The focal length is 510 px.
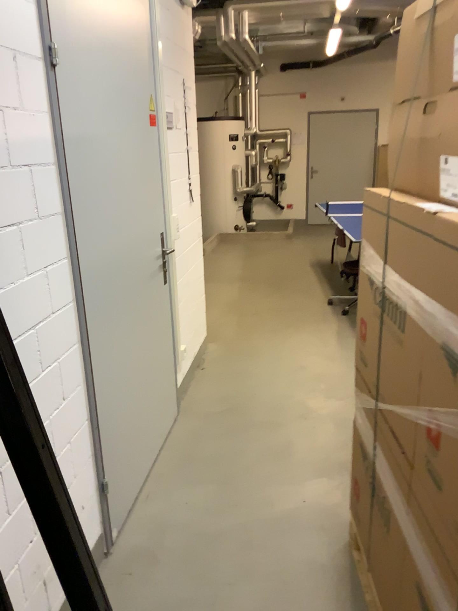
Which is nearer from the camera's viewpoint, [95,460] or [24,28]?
[24,28]

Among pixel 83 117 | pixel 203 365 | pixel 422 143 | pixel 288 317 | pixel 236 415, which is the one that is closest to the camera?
pixel 422 143

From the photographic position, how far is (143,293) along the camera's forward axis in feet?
7.48

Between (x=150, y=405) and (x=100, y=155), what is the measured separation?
1.19 m

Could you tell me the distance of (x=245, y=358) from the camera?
3709mm

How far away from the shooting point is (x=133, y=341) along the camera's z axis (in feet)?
7.17

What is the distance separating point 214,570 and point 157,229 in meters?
1.50

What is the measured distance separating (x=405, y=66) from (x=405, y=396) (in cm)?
89

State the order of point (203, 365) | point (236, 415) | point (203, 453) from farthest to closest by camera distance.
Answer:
point (203, 365), point (236, 415), point (203, 453)

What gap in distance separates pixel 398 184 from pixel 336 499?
4.79ft

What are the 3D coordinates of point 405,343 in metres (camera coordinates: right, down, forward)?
(0.45, 0.11, 1.28)

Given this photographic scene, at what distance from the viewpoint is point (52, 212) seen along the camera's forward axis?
152 centimetres

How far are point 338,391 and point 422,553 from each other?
2002 millimetres

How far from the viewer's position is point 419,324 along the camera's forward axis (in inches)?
45.7

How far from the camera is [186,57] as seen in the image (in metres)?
2.86

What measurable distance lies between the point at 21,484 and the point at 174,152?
204 cm

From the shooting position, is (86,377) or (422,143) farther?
(86,377)

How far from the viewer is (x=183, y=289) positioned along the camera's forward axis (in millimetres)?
3098

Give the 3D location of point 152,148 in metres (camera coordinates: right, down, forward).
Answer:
(-0.36, -0.72, 2.41)

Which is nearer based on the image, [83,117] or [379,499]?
[379,499]

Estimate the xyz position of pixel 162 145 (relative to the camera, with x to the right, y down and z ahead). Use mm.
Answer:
(-339, -788, 2604)

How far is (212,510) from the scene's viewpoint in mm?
2186

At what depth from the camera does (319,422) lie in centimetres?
283
